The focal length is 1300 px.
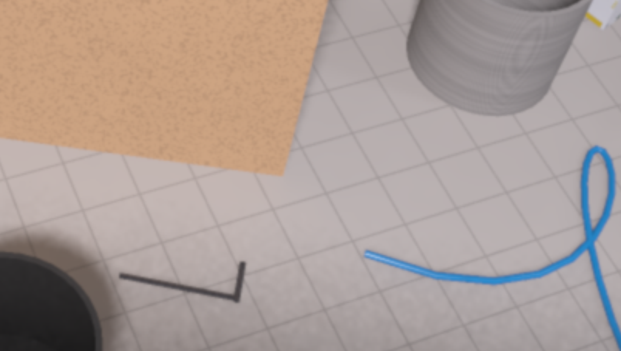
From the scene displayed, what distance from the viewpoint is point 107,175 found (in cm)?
70.9

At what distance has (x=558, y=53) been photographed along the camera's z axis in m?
0.75

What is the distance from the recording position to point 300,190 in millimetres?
725

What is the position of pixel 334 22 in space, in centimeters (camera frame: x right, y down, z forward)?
(1.5, -9.4, 80.1)

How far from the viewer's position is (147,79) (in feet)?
2.18

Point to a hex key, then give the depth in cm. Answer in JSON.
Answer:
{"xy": [192, 288], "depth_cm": 67.4}

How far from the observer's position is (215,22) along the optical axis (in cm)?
62.7

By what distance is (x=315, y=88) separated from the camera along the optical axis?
76.8 centimetres

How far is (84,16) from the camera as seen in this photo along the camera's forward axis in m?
0.63

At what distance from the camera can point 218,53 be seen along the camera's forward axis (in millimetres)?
645
